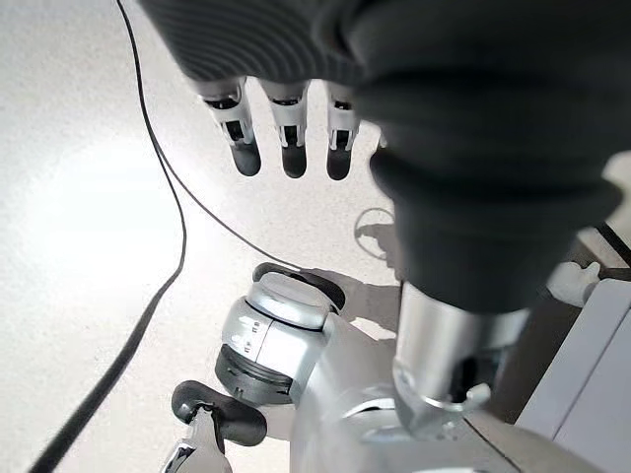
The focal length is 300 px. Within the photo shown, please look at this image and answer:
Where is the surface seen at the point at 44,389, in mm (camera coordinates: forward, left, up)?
(547, 477, -233)

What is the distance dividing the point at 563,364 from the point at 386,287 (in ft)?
1.204

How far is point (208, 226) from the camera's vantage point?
23.88 inches

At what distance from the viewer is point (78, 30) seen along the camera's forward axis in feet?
1.894

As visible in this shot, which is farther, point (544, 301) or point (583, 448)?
point (544, 301)

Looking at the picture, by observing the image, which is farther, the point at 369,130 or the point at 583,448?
the point at 369,130

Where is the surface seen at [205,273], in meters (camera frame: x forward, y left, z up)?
(0.600, 0.209, -0.026)

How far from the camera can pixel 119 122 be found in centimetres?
58.5

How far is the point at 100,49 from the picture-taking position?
58.4 centimetres

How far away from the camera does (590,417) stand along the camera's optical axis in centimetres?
50.5

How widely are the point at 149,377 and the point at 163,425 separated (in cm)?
9.4

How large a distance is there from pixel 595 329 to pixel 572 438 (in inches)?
8.73

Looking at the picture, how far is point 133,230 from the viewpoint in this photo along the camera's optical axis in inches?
22.86

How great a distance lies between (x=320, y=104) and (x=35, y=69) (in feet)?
1.770

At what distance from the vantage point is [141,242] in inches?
22.90

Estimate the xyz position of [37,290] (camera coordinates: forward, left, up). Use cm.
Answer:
(54.8, 48.9, -5.4)

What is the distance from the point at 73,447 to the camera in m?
0.553

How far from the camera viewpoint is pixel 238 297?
61.0cm

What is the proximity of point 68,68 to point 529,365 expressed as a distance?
1154 millimetres

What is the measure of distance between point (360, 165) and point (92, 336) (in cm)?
63.4
